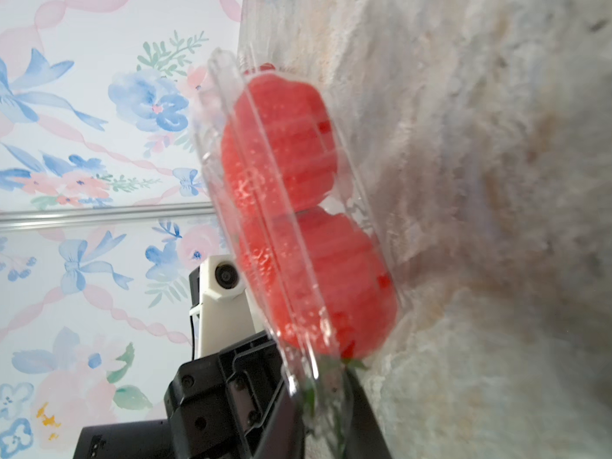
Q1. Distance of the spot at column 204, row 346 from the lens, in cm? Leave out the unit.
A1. 22.8

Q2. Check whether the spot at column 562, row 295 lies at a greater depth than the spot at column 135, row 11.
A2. no

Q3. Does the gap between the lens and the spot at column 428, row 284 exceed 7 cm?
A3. yes

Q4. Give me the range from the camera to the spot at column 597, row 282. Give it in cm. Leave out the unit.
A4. 6.5

